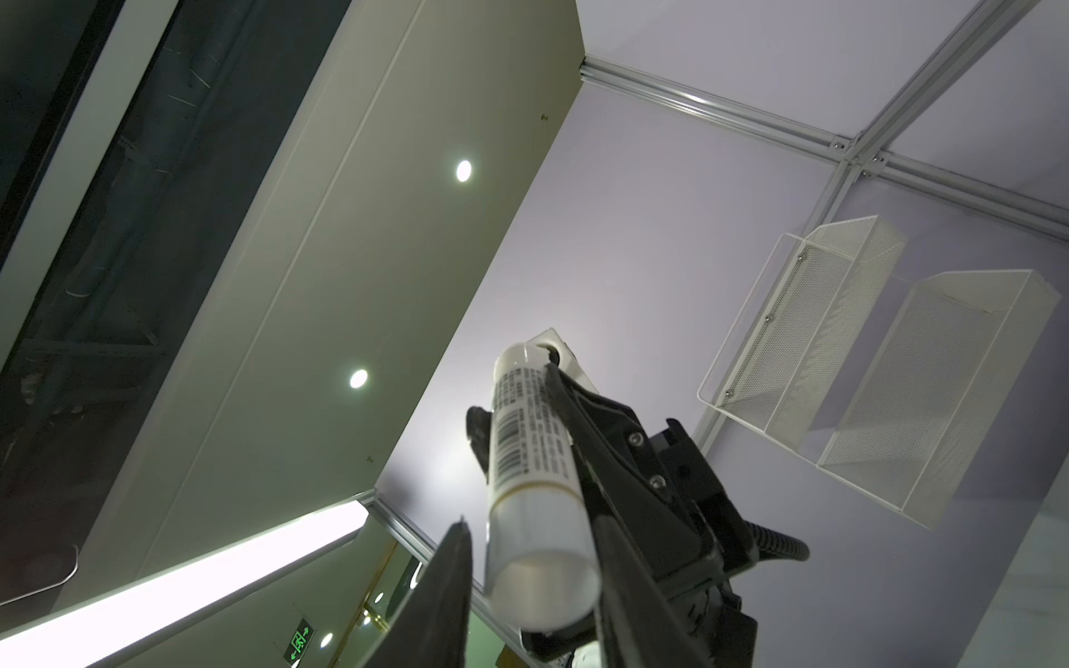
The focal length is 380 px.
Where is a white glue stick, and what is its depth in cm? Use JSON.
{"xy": [543, 574], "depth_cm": 7.6}
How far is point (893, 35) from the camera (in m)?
0.49
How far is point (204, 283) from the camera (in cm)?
161.8
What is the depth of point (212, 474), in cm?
192.7
